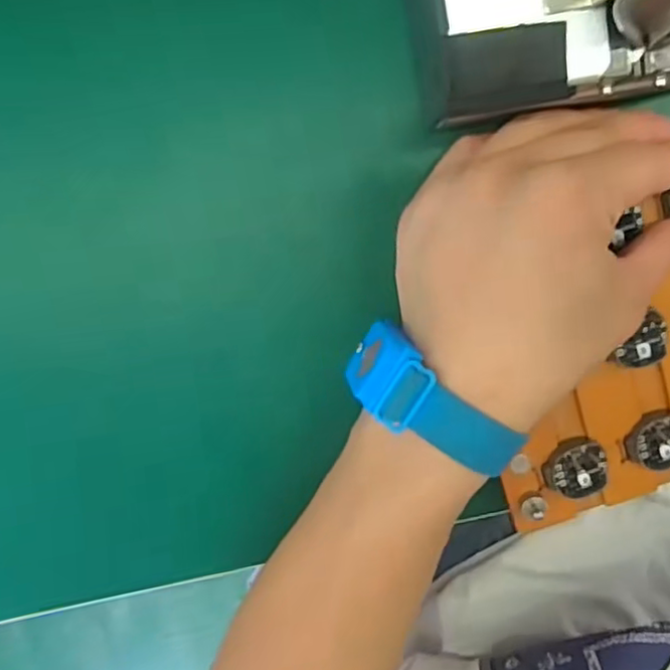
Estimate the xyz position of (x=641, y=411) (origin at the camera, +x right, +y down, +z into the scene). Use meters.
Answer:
(0.140, 0.035, 0.279)

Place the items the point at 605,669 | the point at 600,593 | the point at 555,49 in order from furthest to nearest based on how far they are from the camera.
the point at 600,593
the point at 605,669
the point at 555,49

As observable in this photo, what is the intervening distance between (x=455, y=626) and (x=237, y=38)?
0.628 metres

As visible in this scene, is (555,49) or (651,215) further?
(651,215)

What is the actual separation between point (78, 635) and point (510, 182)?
116.6 cm

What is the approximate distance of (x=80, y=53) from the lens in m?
0.643

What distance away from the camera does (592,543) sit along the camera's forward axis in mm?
363

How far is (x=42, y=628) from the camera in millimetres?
1106

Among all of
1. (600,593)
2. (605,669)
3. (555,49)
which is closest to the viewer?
(555,49)

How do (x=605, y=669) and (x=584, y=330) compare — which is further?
(x=605, y=669)

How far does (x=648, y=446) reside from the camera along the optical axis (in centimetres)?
27.7

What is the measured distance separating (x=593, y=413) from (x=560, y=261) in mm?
106

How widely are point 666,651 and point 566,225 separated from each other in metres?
0.194

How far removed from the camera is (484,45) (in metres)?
0.195

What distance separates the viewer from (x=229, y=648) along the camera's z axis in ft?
0.995

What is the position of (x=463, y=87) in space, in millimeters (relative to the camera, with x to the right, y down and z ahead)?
(39, -72, 197)

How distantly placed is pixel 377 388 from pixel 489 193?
75mm

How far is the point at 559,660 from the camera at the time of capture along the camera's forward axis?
0.893 feet

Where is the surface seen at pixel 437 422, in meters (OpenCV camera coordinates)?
(0.036, 0.030, 0.222)

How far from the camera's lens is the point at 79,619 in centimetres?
112.6

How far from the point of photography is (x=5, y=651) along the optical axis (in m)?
1.119

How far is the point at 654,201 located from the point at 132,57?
1.843ft
